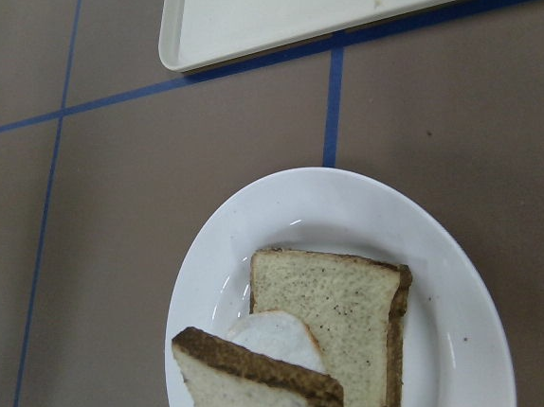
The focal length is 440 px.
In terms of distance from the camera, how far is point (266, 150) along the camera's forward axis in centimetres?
33.5

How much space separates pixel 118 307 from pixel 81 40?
1.150 feet

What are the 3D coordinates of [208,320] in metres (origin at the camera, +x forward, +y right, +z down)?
(0.314, -0.046, 0.084)

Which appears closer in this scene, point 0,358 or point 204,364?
point 204,364

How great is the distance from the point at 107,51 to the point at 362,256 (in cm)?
41.1

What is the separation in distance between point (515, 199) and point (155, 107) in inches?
13.05

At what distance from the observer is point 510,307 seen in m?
0.218

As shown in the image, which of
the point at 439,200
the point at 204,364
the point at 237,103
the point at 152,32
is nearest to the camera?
the point at 204,364

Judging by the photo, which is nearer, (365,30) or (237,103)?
(365,30)

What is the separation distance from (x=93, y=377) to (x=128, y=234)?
14.2cm

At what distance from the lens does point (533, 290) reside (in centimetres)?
21.3

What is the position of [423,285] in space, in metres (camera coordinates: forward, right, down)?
(0.223, 0.077, 0.042)

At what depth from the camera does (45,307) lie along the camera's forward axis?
505 millimetres

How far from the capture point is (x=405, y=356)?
233mm

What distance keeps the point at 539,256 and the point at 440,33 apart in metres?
0.142

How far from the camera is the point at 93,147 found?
0.495 m

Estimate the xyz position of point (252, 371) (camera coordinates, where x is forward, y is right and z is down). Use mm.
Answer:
(153, -7, 59)

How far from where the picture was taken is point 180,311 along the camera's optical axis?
0.319m

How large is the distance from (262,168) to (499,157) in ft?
0.537

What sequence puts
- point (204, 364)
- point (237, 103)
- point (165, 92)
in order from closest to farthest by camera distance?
1. point (204, 364)
2. point (237, 103)
3. point (165, 92)

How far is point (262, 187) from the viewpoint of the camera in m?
0.285

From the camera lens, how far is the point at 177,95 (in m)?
0.415
